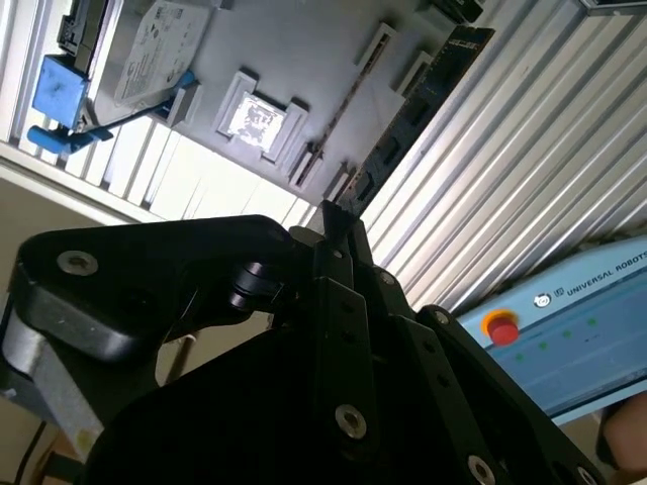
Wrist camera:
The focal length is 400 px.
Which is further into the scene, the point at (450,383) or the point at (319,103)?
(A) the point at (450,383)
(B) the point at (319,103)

(B) the point at (319,103)

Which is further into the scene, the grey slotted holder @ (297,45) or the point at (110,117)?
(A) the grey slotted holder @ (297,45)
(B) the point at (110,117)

(A) the grey slotted holder @ (297,45)

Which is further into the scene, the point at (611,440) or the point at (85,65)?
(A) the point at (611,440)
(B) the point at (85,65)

(A) the point at (611,440)

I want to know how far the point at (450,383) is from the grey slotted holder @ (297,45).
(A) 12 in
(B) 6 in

(A) 12 in

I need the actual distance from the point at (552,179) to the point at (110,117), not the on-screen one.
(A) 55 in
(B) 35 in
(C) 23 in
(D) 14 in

(D) 14 in

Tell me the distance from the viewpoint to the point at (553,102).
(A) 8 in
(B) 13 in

(B) 13 in

